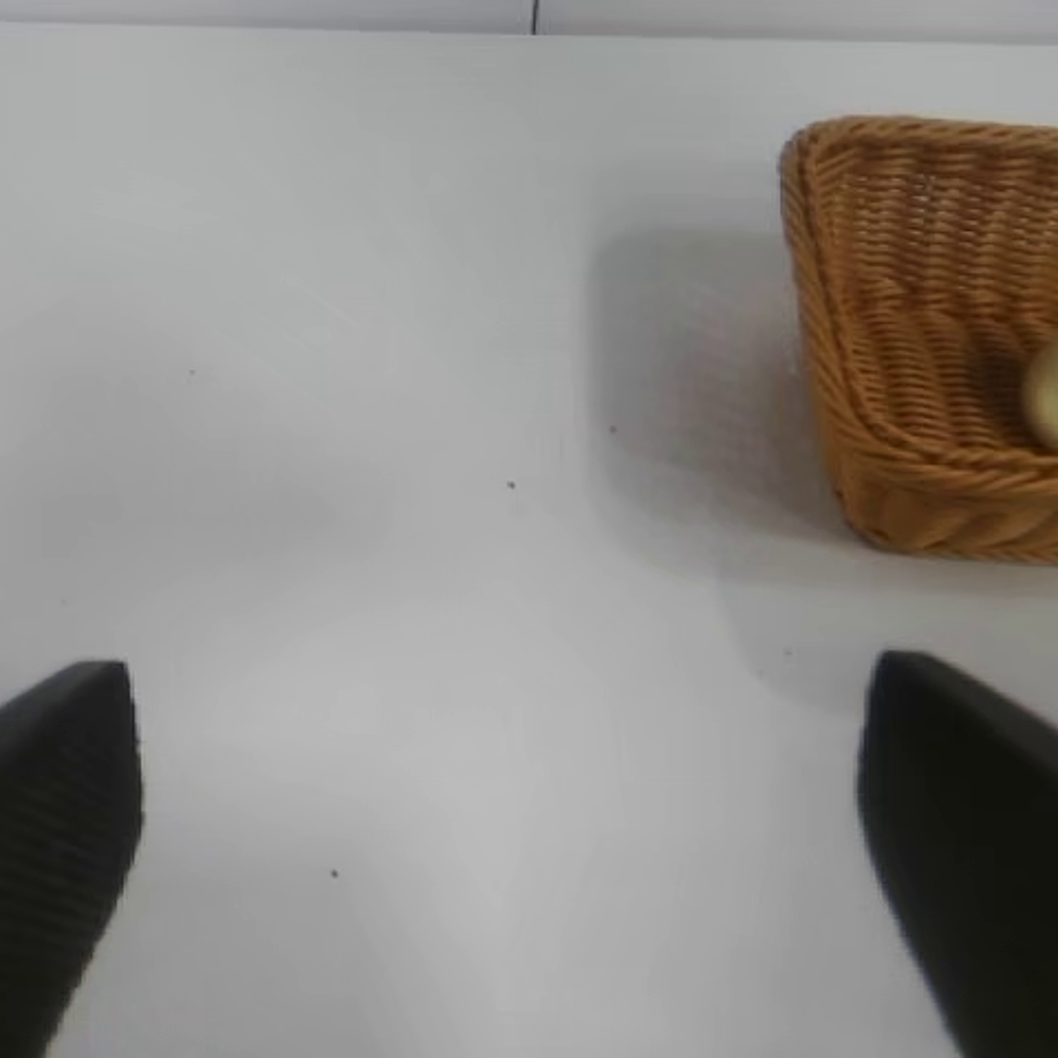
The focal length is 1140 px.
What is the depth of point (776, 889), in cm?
36.4
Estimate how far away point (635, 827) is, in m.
0.374
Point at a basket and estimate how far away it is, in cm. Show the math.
Location: (948, 241)
Edge pixels: (994, 126), (994, 558)
Apparent span = 558 - 126 = 432 px
Real span ≈ 17.9 cm
Depth = focal length × real span / apparent span = 1140 × 17.9 / 432 = 47.2 cm
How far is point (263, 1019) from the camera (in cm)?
33.3
